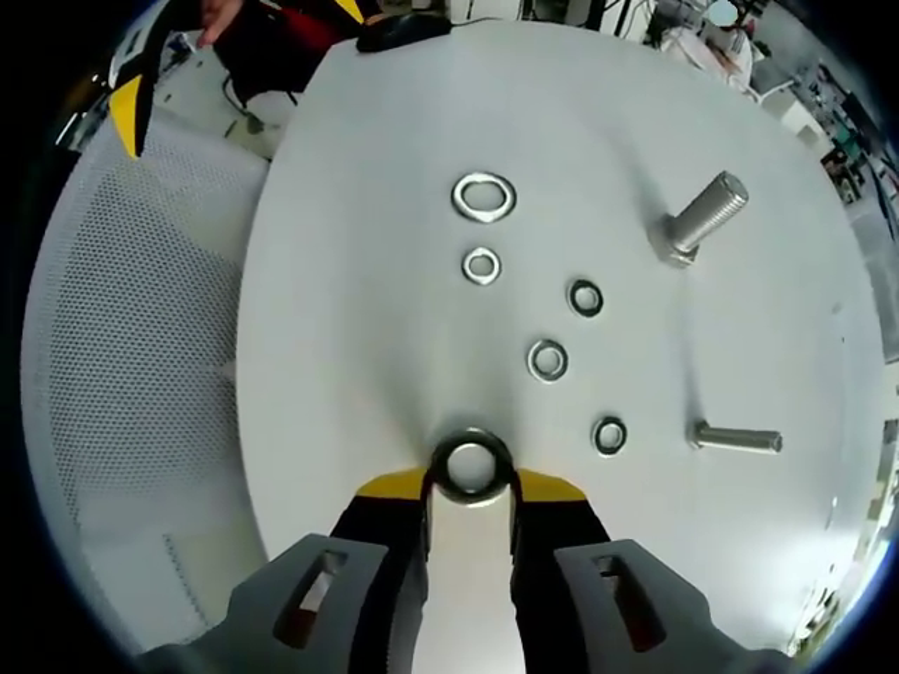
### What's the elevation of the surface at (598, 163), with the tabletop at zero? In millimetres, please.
0

